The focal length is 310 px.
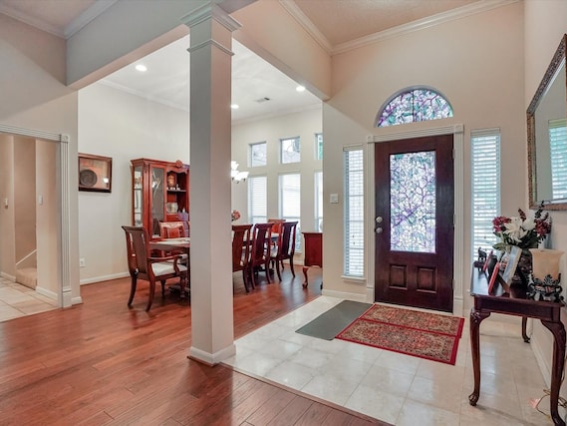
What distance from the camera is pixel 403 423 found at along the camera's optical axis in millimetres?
1660

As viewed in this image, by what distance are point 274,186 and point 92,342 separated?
464cm

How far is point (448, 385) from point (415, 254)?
1.70m

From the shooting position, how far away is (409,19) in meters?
3.42

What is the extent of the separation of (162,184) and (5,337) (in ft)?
10.7

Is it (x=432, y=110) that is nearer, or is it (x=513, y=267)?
(x=513, y=267)

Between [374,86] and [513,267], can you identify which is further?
[374,86]

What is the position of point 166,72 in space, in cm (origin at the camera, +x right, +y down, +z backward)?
(-177, -213, -473)

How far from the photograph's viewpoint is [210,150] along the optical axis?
89.8 inches

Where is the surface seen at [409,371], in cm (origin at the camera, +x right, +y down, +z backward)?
(89, 113, -219)

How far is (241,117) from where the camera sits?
276 inches

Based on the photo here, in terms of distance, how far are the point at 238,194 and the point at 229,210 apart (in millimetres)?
4983

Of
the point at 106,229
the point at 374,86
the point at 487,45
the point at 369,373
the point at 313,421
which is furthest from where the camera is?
the point at 106,229

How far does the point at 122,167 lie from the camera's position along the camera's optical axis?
5392 mm

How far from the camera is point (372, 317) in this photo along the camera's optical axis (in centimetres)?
328

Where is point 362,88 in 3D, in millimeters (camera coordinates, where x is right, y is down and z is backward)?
(978, -1546, -3843)

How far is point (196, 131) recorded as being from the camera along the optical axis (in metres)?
2.34

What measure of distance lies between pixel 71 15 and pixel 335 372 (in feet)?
14.3

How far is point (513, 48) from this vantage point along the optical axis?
3025 millimetres

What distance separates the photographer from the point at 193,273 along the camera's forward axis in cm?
238

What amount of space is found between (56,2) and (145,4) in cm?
115

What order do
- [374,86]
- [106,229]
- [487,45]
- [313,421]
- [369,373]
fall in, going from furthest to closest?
[106,229] → [374,86] → [487,45] → [369,373] → [313,421]

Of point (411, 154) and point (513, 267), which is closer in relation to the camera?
point (513, 267)
